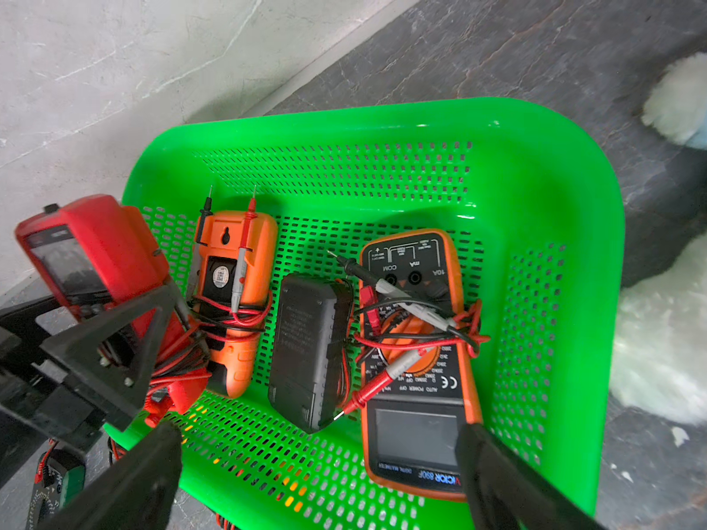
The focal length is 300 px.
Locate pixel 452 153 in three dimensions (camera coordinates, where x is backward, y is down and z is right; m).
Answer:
(-0.200, -0.067, 0.062)

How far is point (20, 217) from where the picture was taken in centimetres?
39.2

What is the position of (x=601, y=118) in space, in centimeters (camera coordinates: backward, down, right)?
(-24.2, -10.2, 18.3)

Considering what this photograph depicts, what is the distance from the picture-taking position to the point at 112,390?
159 millimetres

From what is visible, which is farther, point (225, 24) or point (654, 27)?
point (225, 24)

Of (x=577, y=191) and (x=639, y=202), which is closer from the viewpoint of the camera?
(x=577, y=191)

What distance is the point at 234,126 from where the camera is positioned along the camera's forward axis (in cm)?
23.4

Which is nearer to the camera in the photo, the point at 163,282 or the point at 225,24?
the point at 163,282

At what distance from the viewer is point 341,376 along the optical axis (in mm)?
258

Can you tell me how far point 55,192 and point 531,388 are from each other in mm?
572

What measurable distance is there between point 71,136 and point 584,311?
19.21 inches

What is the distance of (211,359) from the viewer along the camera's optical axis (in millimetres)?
266

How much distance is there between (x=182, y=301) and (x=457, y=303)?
7.96 inches

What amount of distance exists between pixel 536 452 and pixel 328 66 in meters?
0.358

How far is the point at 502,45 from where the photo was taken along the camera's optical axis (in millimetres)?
272

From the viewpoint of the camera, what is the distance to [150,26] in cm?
24.8

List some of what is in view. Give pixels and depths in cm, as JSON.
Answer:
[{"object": "orange multimeter", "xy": [237, 294], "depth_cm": 26.6}, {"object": "bright green basket", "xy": [374, 124], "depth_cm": 19.3}]

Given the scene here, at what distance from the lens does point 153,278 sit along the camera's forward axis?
0.640ft
